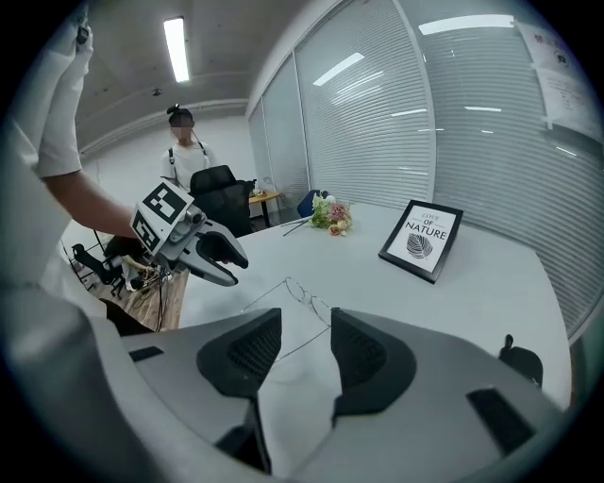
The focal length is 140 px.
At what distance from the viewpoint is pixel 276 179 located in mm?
2241

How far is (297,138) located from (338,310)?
1.731 m

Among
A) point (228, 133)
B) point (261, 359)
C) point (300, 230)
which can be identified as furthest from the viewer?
point (228, 133)

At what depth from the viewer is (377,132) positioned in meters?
0.681

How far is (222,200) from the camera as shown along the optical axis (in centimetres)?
101.1

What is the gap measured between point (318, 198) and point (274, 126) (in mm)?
1873

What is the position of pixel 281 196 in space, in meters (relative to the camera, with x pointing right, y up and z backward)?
(-0.396, 0.711, -2.296)

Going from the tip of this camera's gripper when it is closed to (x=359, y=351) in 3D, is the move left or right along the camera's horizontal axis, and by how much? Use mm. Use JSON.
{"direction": "right", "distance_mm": 40}

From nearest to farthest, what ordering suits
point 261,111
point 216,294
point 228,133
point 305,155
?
1. point 216,294
2. point 305,155
3. point 261,111
4. point 228,133

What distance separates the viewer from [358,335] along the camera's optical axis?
7.4cm

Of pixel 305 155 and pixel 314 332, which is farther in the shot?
pixel 305 155

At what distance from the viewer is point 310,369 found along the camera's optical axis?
0.151 meters

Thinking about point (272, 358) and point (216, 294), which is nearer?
point (272, 358)

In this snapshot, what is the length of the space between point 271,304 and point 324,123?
4.383ft

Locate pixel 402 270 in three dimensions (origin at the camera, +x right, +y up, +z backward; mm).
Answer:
(228, -72, -296)

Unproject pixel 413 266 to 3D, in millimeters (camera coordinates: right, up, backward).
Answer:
(246, -62, -279)

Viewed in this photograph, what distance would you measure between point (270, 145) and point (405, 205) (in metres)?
2.196

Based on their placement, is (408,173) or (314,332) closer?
(314,332)

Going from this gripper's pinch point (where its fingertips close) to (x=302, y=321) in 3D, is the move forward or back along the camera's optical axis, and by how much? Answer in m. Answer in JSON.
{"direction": "forward", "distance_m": 0.118}

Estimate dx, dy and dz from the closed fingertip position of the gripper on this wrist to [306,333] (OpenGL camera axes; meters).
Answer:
(0.008, -0.095, -0.096)

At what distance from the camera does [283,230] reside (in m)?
0.618

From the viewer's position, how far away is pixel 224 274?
0.206 m

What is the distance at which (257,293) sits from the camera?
11.53 inches

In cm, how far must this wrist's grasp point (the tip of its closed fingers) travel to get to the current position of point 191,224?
21.0

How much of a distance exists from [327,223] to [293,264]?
9.97 inches

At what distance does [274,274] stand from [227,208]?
93.9cm

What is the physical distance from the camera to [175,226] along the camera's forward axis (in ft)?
0.557
